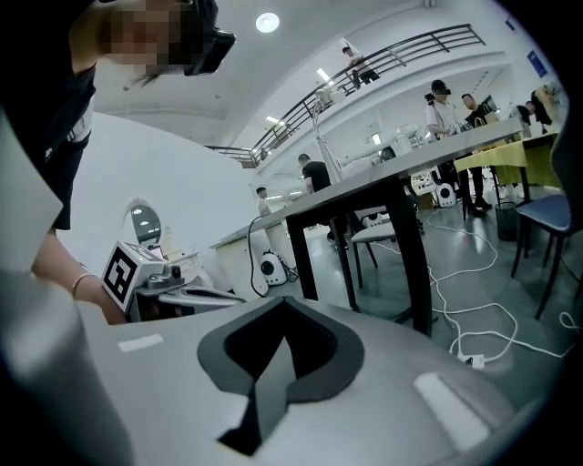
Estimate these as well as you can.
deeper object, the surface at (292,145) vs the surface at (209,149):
The surface at (292,145).
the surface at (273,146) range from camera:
4.24 m.
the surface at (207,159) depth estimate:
1.87 m.
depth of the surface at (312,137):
2.95 m.
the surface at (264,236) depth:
2.27 m.
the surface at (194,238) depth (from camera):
1.56 m.
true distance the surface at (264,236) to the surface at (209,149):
1.74 m.
